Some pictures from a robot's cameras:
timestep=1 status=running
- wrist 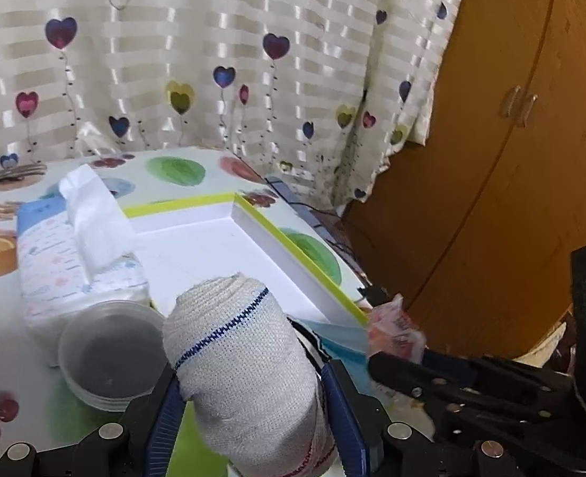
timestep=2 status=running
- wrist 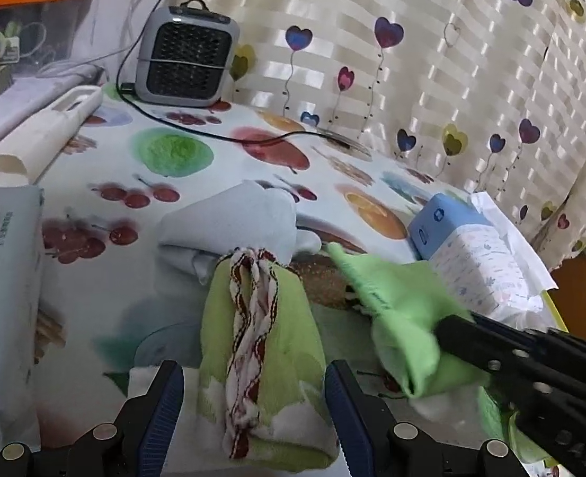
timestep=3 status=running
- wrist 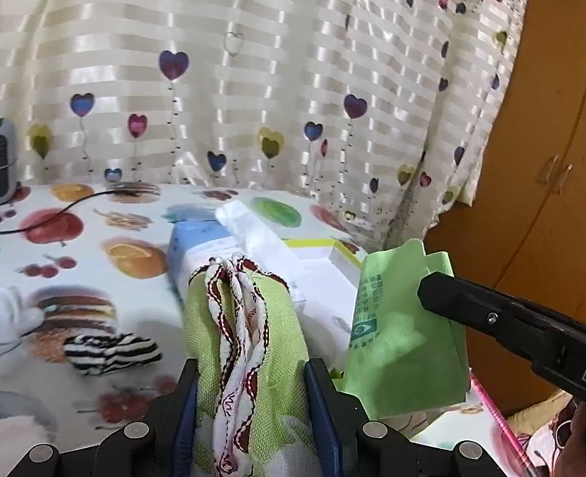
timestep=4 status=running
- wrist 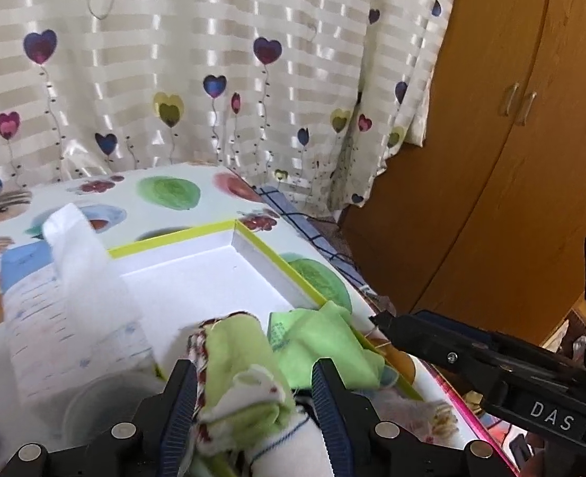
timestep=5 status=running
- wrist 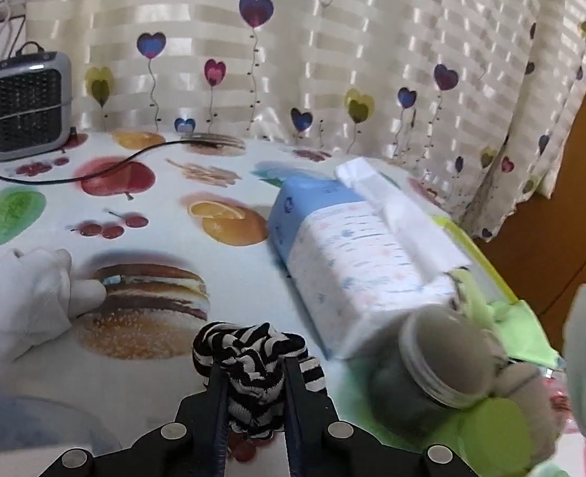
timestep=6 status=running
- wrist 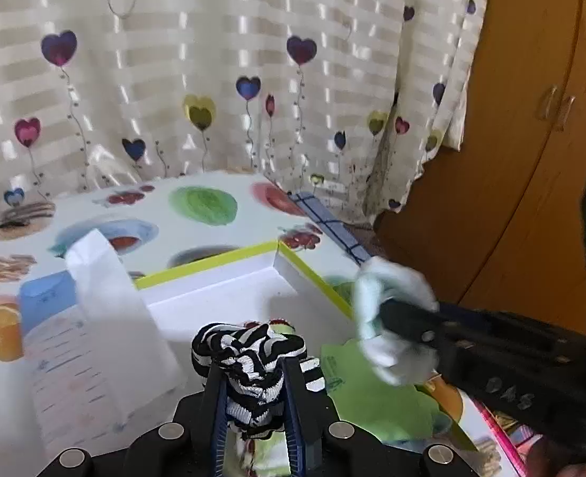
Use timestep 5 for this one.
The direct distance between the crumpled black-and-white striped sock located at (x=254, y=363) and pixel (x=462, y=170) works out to 91 cm.
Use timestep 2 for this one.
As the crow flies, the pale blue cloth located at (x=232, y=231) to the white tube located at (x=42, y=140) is 17 cm.
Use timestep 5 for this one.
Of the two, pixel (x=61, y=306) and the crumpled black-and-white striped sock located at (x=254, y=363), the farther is pixel (x=61, y=306).
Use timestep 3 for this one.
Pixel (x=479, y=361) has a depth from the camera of 92 cm.
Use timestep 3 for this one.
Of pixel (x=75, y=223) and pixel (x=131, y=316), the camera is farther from pixel (x=75, y=223).
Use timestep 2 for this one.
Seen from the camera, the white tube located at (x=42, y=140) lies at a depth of 19 cm.
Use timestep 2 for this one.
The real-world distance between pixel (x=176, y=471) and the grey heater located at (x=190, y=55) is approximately 41 cm.
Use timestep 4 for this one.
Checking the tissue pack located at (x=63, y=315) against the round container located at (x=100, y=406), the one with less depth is the round container.
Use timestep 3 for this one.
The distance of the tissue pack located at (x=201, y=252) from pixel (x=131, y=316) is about 9 cm.
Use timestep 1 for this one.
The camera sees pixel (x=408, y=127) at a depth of 90 cm.
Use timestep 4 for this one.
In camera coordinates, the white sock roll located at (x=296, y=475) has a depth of 13 cm.
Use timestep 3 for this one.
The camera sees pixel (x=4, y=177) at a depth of 33 cm.
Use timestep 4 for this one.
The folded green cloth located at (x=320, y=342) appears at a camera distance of 23 cm.
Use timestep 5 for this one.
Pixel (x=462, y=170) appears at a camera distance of 83 cm.
